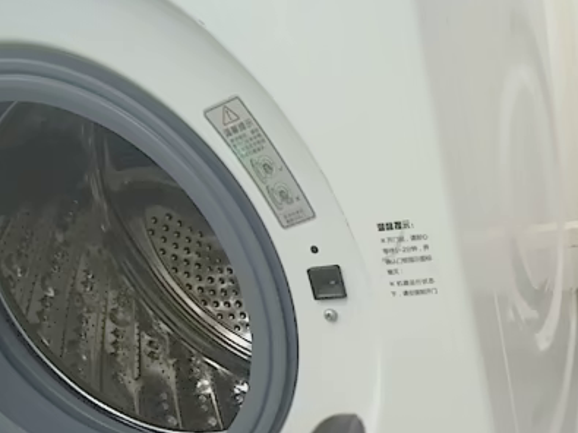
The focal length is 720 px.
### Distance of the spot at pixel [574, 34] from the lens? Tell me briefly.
The camera is 107.1 centimeters from the spot at pixel [574, 34].

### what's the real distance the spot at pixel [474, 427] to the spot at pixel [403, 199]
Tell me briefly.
Roughly 15.0 centimeters in a straight line.

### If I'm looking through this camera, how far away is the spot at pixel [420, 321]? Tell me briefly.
42.0 centimeters or so.

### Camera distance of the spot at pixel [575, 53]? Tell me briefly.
Roughly 107.7 centimeters.

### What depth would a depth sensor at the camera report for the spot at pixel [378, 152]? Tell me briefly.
Around 40.0 centimeters.

